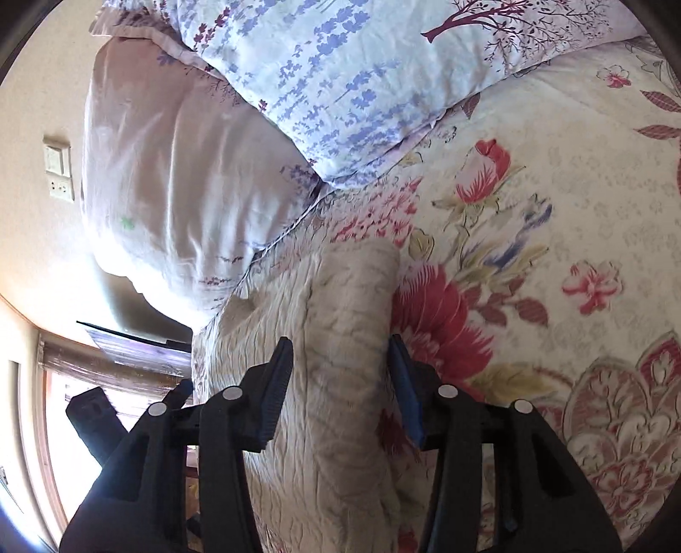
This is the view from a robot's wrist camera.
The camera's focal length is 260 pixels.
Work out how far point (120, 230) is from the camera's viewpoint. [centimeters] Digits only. 24.0
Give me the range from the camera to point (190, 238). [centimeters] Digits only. 27.5
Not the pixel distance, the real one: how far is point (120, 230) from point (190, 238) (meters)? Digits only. 0.101
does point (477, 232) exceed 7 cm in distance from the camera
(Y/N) Y.
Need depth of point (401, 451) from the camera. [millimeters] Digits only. 120
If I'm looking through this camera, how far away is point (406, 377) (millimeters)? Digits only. 90
